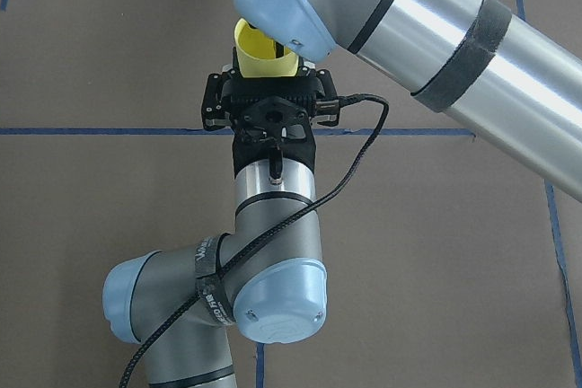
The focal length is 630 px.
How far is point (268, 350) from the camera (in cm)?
78.9
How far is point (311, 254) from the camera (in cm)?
51.4
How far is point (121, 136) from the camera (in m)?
0.893
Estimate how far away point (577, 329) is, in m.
0.799
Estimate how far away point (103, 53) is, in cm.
94.1
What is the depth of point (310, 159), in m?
0.578
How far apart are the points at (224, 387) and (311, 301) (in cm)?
11.4
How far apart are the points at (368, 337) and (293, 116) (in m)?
0.373
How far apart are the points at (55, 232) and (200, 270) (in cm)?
40.1
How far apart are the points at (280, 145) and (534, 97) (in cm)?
22.9
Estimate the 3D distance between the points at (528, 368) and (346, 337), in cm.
23.1
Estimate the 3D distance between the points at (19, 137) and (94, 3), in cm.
24.8
